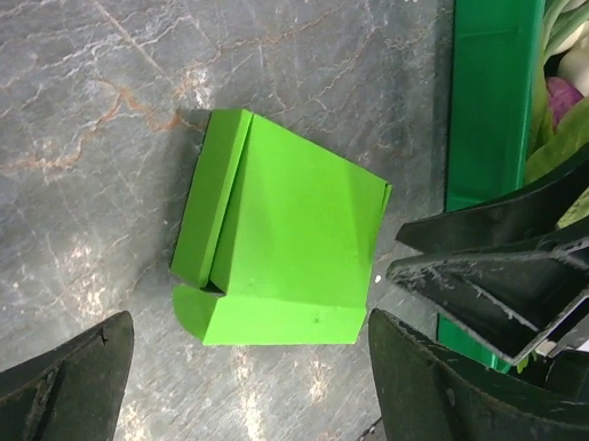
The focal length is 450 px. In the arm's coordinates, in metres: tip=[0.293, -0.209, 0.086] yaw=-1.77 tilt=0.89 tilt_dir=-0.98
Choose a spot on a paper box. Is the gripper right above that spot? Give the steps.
Paper box: at (283, 218)
Spot straight below the gripper: (137, 266)
Error right in the picture ≈ 0.060 m
Error up in the picture ≈ 0.019 m
Picture right, in the arm's axes = (cos(yaw), sin(yaw)) = (cos(-1.77), sin(-1.77)) = (-0.198, -0.980)
Picture up, in the arm's axes = (-sin(yaw), cos(yaw)) = (0.980, -0.198)
Move = error right × picture right + error up × picture up = 0.060 × (-0.198, -0.980) + 0.019 × (0.980, -0.198) = (0.007, -0.063) m
Goal = tip + move = (0.293, -0.209) + (0.007, -0.063) = (0.300, -0.272) m
Length of the move = √(0.007² + (-0.063)²) = 0.063 m
Lined up (within 0.02 m)? 0.063 ≥ 0.02, so no
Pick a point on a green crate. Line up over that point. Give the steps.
Green crate: at (498, 19)
Spot straight below the gripper: (137, 266)
Error right in the picture ≈ 0.252 m
Error up in the picture ≈ 0.132 m
Picture right, in the arm's axes = (cos(yaw), sin(yaw)) = (cos(-1.77), sin(-1.77)) = (-0.198, -0.980)
Picture up, in the arm's axes = (-sin(yaw), cos(yaw)) = (0.980, -0.198)
Move = error right × picture right + error up × picture up = 0.252 × (-0.198, -0.980) + 0.132 × (0.980, -0.198) = (0.079, -0.273) m
Goal = tip + move = (0.293, -0.209) + (0.079, -0.273) = (0.372, -0.482) m
Length of the move = √(0.079² + (-0.273)²) = 0.284 m
Lined up before the move (within 0.02 m)? 0.284 ≥ 0.02, so no
